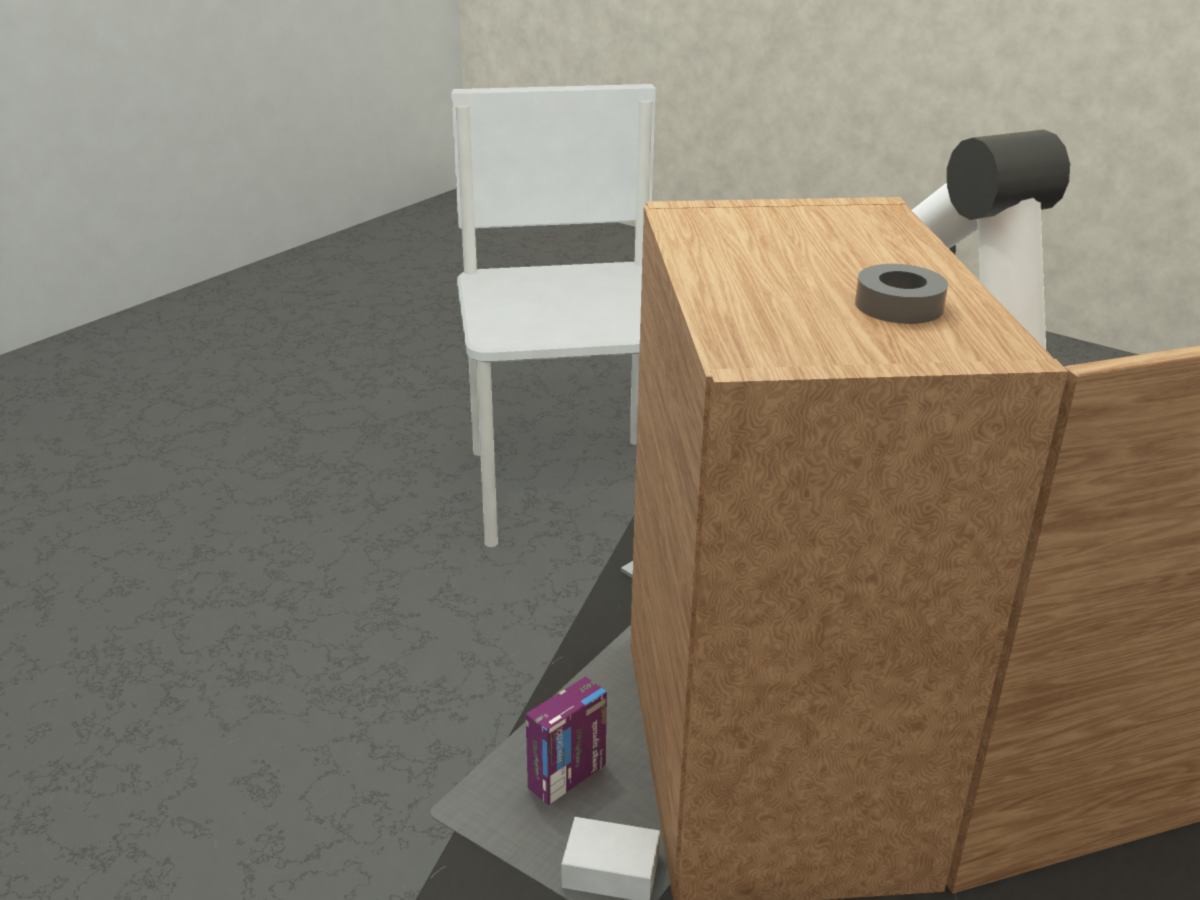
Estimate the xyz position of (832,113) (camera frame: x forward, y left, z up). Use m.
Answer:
(3.555, -0.707, 1.024)

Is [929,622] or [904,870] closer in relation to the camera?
[929,622]

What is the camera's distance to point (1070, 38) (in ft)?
10.089

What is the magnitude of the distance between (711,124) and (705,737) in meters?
3.250

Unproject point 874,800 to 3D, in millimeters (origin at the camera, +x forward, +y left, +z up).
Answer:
(891, -209, -267)

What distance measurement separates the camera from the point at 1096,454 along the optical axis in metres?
0.749

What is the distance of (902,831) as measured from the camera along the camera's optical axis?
2.992ft

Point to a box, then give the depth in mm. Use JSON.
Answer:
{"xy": [566, 739], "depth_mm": 1008}

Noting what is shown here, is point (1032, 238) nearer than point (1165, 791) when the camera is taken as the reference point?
No

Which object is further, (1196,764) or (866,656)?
(1196,764)

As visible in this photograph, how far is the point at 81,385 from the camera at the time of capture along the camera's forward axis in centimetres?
307.3

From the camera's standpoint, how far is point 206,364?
125.49 inches

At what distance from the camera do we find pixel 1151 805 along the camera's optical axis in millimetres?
978

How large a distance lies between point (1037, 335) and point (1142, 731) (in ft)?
1.219

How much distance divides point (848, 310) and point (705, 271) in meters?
0.114

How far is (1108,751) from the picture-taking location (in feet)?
3.015

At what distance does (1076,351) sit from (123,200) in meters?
2.769

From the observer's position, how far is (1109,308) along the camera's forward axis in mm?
3300
